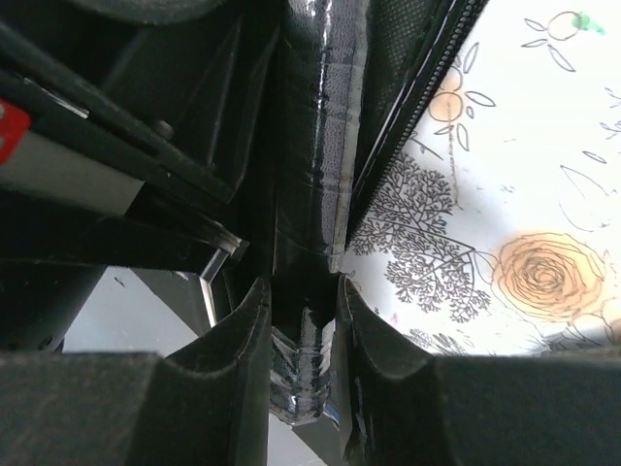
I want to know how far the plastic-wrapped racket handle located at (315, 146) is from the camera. Around 116 mm.
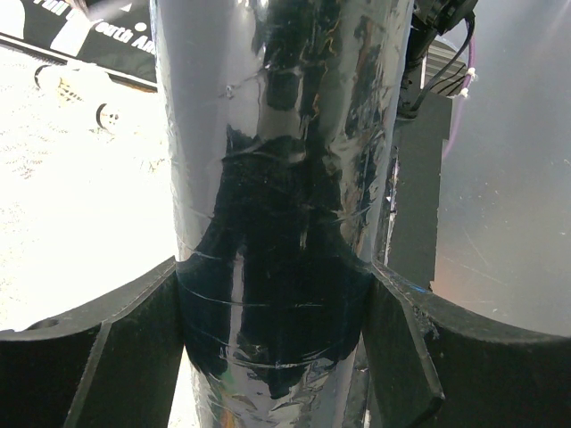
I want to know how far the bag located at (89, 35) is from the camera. Around 380 mm.
